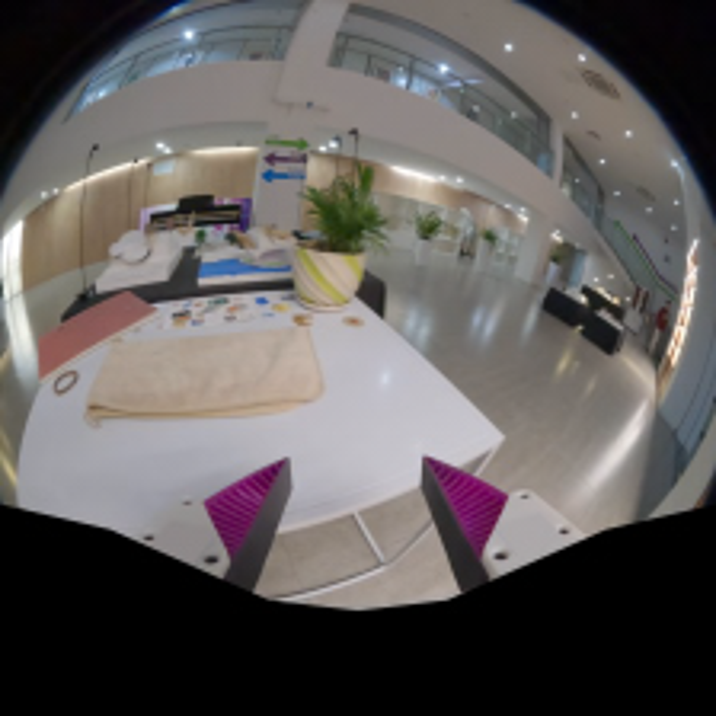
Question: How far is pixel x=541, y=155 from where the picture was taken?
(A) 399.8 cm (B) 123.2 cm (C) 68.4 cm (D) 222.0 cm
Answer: (A) 399.8 cm

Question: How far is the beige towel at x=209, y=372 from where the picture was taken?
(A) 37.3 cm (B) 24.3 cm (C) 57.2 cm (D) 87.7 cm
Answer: (A) 37.3 cm

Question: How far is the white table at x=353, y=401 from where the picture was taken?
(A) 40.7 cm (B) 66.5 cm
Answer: (A) 40.7 cm

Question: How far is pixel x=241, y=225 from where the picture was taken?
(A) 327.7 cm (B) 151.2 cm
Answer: (A) 327.7 cm

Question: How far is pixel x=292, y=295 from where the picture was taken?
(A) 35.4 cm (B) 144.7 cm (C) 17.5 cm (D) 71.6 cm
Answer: (D) 71.6 cm

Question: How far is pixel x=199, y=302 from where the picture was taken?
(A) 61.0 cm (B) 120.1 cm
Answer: (A) 61.0 cm

